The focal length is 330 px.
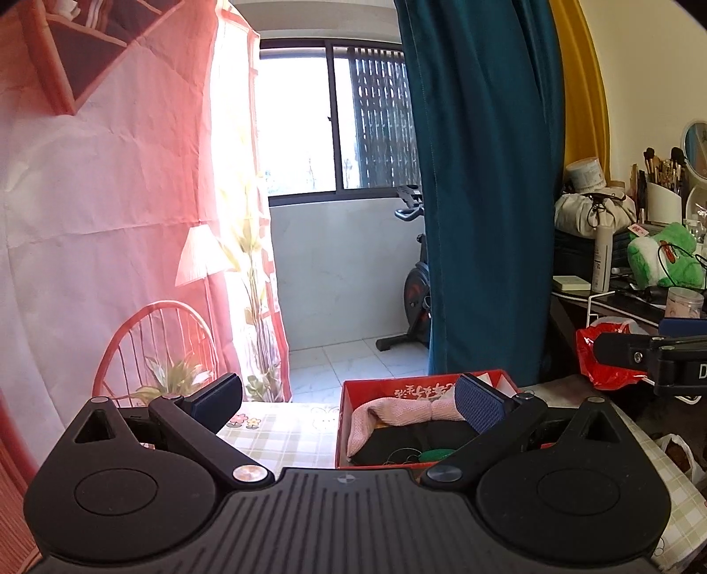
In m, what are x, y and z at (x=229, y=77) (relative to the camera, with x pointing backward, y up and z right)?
(-0.790, 0.672, -0.356)

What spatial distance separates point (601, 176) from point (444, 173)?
507 millimetres

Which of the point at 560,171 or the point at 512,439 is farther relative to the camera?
the point at 560,171

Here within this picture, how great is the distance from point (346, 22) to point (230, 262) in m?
2.154

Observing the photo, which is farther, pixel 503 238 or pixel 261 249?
pixel 261 249

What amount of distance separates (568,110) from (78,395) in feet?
4.435

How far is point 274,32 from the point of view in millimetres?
1739

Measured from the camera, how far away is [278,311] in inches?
48.95

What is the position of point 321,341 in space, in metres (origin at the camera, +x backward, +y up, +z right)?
(-2.340, -0.306, -0.182)

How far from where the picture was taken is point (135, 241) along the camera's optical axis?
482 mm

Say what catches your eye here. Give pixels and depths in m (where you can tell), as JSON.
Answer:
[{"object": "pink cloth", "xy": [389, 413], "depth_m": 0.501}, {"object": "tablecloth", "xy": [283, 431], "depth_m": 0.645}, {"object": "red box", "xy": [349, 398]}]

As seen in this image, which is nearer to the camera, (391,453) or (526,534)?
(526,534)

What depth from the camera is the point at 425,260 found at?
76.24 inches

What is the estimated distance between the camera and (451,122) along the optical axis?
0.575 metres

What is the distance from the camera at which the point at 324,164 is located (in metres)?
2.183

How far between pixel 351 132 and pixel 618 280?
6.789 feet

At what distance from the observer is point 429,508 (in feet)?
0.162

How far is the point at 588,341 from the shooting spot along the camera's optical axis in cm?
49.3
